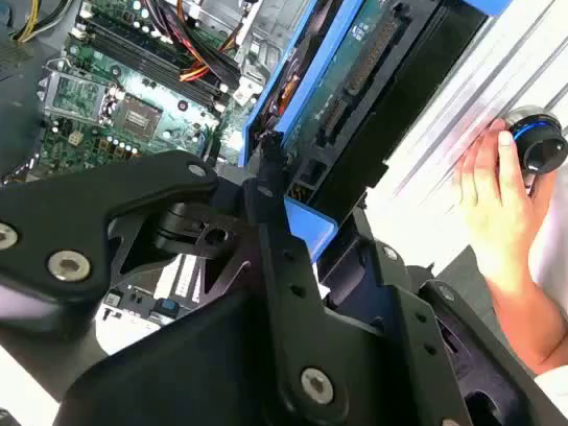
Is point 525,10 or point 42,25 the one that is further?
point 525,10

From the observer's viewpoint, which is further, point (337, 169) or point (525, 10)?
point (525, 10)

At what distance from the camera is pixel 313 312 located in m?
0.08

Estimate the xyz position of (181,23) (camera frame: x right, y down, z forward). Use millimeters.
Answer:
(-87, -160, 346)

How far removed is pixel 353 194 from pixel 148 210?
2.41 inches

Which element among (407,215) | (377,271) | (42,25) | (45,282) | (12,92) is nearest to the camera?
(45,282)

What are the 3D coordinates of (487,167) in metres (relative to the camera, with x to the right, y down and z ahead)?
(0.218, -0.049, 0.449)

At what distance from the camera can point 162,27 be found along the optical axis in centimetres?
35.7

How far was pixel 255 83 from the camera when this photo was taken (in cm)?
28.9

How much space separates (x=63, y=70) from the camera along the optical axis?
0.41 meters

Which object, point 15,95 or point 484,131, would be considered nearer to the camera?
point 15,95

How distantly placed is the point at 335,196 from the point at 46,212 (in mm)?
79

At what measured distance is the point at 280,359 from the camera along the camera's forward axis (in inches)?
2.57

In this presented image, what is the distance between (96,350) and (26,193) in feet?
0.10

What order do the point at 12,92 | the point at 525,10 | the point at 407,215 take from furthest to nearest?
the point at 407,215, the point at 525,10, the point at 12,92

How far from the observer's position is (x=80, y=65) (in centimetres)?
41.1

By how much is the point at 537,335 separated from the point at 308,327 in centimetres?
63.1

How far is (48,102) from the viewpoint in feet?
1.36

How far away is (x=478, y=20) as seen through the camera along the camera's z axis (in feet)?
0.33

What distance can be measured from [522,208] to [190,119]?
0.37m

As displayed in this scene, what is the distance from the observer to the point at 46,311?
61 mm

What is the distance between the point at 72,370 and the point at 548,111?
52.5cm

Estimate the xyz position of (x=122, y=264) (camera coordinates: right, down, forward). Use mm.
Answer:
(-40, 13, 101)
